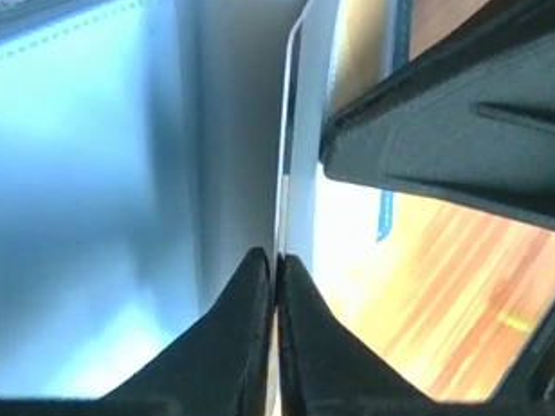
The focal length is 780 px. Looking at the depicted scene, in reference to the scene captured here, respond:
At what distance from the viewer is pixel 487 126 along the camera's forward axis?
0.174m

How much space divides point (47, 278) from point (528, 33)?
112mm

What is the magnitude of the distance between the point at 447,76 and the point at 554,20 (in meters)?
0.026

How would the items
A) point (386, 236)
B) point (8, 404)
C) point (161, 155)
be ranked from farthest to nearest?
point (386, 236)
point (161, 155)
point (8, 404)

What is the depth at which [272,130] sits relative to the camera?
0.488 feet

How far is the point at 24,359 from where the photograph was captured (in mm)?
133

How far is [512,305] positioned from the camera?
0.386 metres

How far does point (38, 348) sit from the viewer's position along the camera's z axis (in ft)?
0.441

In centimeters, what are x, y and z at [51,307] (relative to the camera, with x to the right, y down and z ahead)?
(-3.9, 1.7, 13.4)

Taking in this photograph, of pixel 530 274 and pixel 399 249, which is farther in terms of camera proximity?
pixel 530 274

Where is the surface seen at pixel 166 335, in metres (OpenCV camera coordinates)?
(-0.023, 0.027, 0.166)

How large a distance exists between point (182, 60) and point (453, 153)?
0.223 feet

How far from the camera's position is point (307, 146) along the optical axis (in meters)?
0.158

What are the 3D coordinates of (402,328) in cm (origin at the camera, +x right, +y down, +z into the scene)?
(4.6, 4.4, 28.9)

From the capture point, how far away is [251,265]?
131mm

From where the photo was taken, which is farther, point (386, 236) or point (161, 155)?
point (386, 236)

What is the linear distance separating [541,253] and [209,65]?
0.954ft

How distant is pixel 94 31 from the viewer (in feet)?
0.402

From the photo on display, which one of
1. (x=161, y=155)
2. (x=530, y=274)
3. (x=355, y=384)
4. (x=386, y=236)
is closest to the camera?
(x=355, y=384)

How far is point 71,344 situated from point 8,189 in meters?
0.036

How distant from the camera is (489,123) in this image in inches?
6.84

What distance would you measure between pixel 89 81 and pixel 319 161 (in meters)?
0.066
